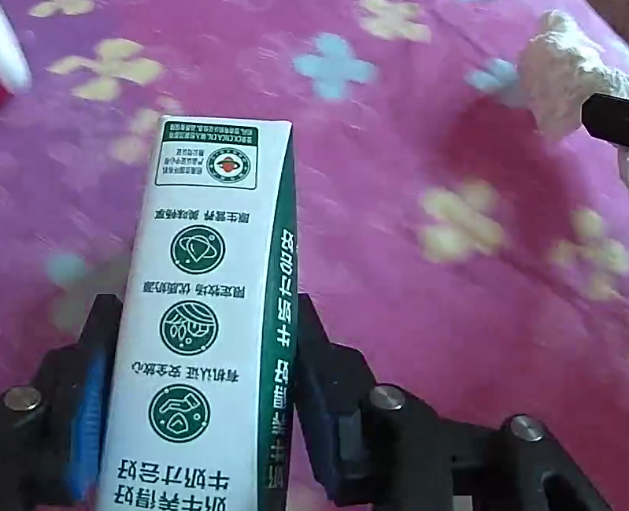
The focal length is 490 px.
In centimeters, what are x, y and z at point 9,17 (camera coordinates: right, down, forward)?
(-16.3, -12.9, 20.2)

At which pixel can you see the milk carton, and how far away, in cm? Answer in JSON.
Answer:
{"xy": [206, 352], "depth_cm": 8.8}

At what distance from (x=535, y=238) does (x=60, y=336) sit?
0.606 feet

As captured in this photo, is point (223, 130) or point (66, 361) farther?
point (223, 130)

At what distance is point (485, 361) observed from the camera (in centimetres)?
16.3

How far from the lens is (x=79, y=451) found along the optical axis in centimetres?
6.9

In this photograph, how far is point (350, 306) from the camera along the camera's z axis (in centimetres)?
16.4

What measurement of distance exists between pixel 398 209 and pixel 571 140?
11.2 centimetres

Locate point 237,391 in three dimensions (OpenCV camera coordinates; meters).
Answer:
(-0.013, 0.025, 0.087)

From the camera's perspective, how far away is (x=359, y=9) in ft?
0.767

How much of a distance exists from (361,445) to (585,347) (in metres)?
0.138

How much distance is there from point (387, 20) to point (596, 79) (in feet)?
0.377

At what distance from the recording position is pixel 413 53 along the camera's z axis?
224 mm

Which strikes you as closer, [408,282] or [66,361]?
[66,361]

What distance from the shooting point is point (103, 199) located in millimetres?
166

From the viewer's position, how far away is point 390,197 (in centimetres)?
18.5

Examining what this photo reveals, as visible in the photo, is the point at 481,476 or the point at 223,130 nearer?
the point at 481,476

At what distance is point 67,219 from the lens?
6.30 inches
